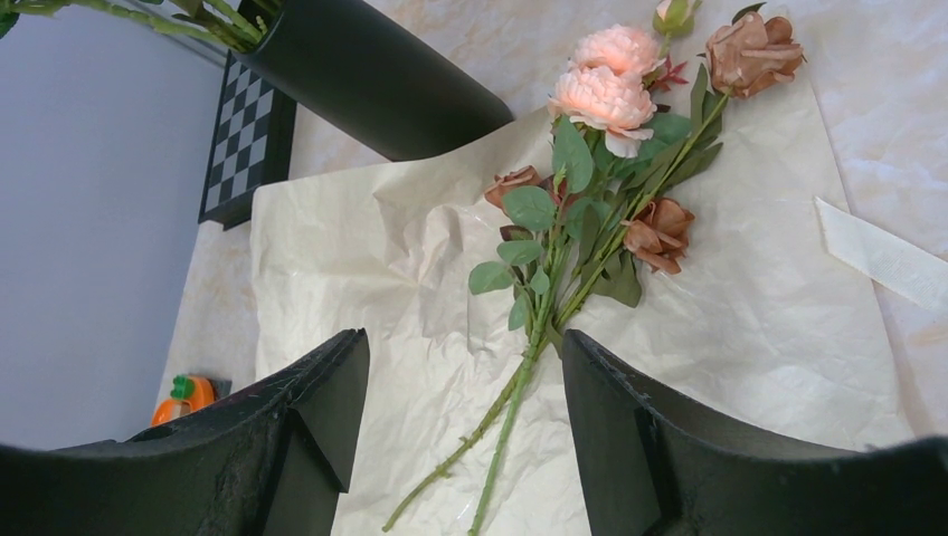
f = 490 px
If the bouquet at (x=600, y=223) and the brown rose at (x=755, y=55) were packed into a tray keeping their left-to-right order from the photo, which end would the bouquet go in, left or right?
Left
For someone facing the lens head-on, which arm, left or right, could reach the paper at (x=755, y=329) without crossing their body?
Left
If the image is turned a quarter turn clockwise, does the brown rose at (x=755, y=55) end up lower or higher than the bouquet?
Lower
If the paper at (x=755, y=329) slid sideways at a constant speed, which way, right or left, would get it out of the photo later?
Left
